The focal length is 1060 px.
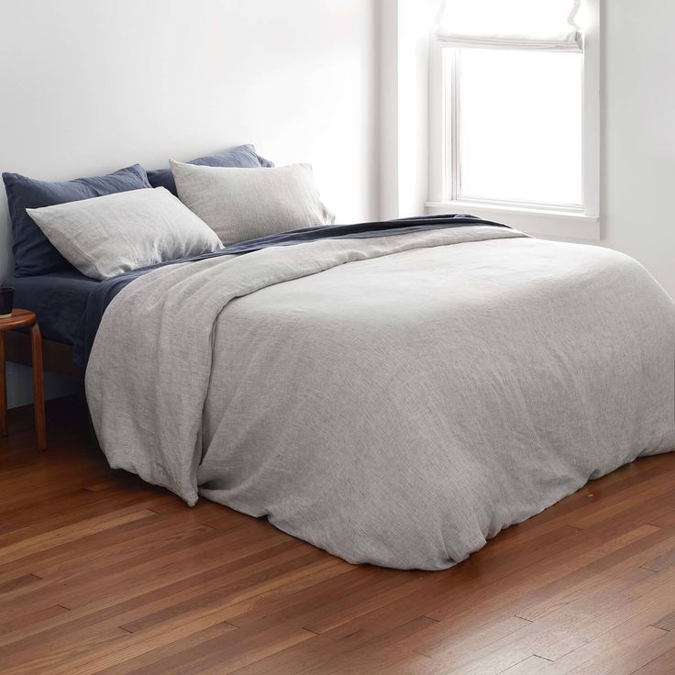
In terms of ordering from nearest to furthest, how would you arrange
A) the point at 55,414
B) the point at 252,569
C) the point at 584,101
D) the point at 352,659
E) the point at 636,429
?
the point at 352,659
the point at 252,569
the point at 636,429
the point at 55,414
the point at 584,101

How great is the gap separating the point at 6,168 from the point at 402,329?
6.94ft

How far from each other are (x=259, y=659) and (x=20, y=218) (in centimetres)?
238

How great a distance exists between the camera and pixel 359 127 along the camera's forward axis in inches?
224

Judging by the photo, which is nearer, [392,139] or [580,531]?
[580,531]

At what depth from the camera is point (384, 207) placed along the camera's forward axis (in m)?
5.86

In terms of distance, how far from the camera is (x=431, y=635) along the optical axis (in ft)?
7.82

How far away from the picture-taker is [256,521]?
3.09m

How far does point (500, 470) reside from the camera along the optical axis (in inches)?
116

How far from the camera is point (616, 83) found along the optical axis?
498 centimetres

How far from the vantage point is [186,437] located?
3.19 m

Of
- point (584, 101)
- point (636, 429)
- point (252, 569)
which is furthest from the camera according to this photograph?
point (584, 101)

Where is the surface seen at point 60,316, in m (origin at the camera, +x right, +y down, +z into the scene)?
(-1.00, -0.07, 3.82)

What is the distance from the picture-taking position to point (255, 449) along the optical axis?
3.08 metres

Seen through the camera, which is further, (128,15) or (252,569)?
(128,15)

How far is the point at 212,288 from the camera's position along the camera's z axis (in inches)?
129

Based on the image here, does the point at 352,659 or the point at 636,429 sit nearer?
the point at 352,659

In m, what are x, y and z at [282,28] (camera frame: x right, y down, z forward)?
(-0.27, -1.52, 5.21)

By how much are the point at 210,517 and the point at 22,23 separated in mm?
2249

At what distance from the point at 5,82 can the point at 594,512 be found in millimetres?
2781

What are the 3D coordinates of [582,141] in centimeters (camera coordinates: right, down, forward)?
(120, -96, 516)

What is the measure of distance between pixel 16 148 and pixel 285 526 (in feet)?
7.04

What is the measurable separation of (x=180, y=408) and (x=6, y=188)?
4.82 ft
